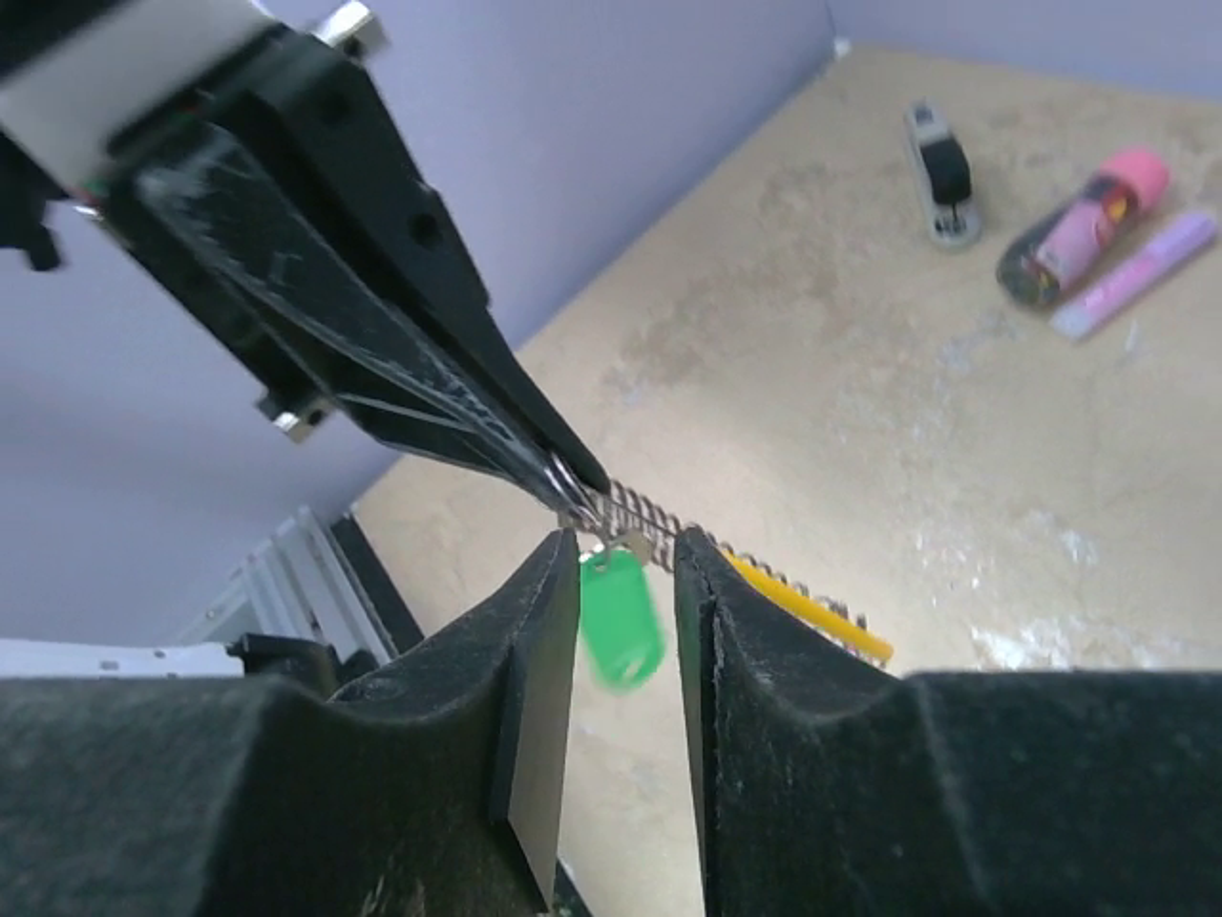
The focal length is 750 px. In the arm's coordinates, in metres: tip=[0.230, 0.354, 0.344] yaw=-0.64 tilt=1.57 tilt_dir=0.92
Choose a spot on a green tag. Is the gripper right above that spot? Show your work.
Green tag: pixel (621, 631)
Going straight down, the gripper lands at: (883, 863)
Error right in the picture ≈ -0.020 m
Error up in the picture ≈ 0.007 m
Picture right, in the arm's axes = (cos(yaw), sin(yaw)) = (cos(-0.64), sin(-0.64)) = (0.802, -0.597)
Picture up, in the arm's axes = (-sin(yaw), cos(yaw)) = (0.597, 0.802)
Move = error right × picture right + error up × picture up = -0.020 × (0.802, -0.597) + 0.007 × (0.597, 0.802) = (-0.012, 0.018) m
Target = tip + move = (0.230, 0.354) + (-0.012, 0.018) = (0.218, 0.372) m
Distance to move = √((-0.012)² + 0.018²) = 0.022 m
Lined up (within 0.02 m)? 0.022 ≥ 0.02, so no
